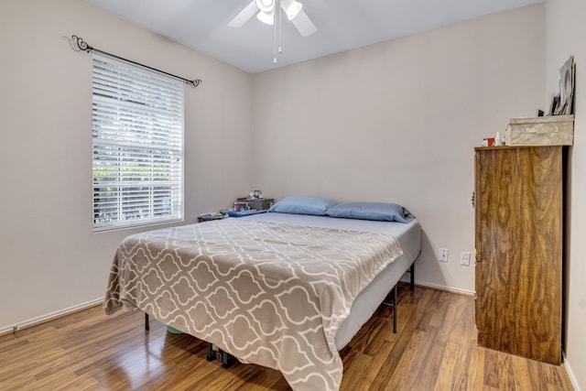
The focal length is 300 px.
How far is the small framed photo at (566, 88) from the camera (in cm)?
180.5
